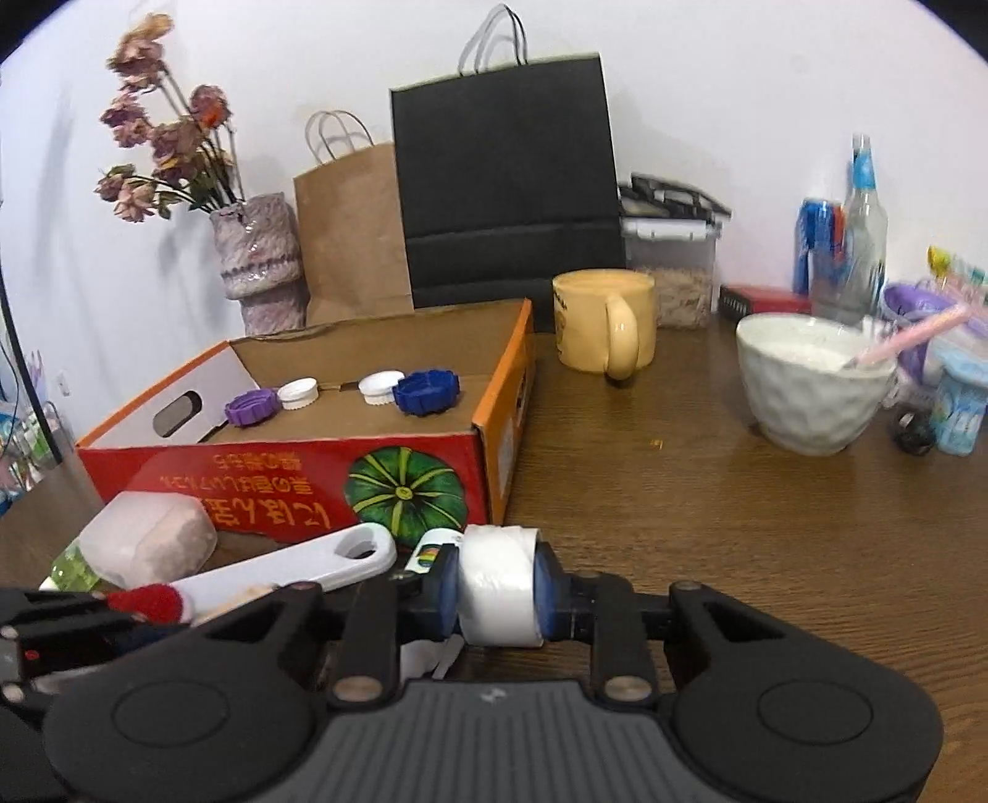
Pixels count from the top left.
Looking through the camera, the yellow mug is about 0.37 m away.
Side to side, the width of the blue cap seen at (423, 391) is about 0.05 m.
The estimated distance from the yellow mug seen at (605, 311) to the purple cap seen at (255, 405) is 0.33 m.
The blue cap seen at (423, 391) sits 0.36 m from the camera.
